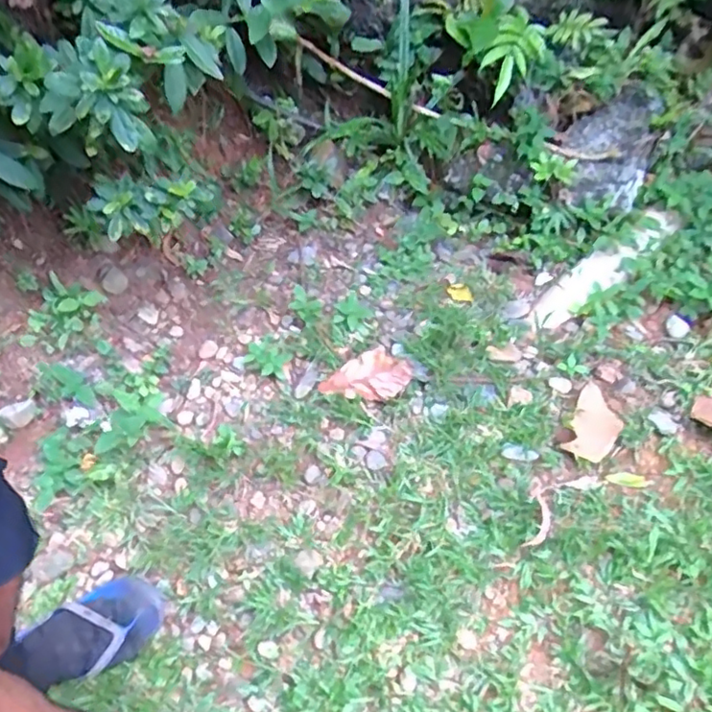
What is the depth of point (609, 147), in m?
1.144
